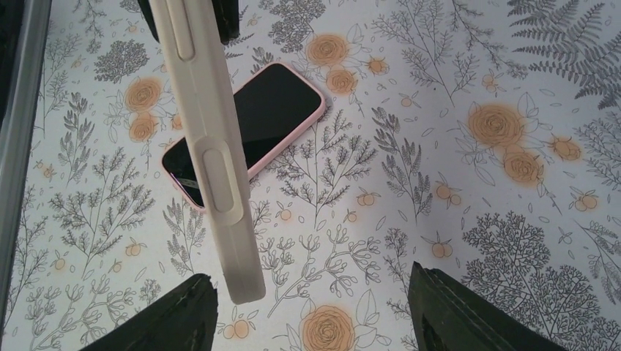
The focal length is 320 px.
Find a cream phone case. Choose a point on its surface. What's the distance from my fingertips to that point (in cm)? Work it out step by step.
Where the fingertips would meet: pixel (318, 290), depth ≈ 9.5 cm
Cream phone case: pixel (184, 17), depth ≈ 6.8 cm
Ahead = object depth - fingertip depth = 6.8 - 9.5 = -2.7 cm
Right of the fingertips ≈ -3.0 cm
Down from the fingertips ≈ -6.9 cm
Straight-line distance = √(ahead² + right² + down²) = √((-2.7)² + (-3.0)² + (-6.9)²) = 8.0 cm
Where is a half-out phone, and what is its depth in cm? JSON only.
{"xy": [279, 102], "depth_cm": 28.8}
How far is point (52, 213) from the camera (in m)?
0.290
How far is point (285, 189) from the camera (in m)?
0.272
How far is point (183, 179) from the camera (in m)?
0.273
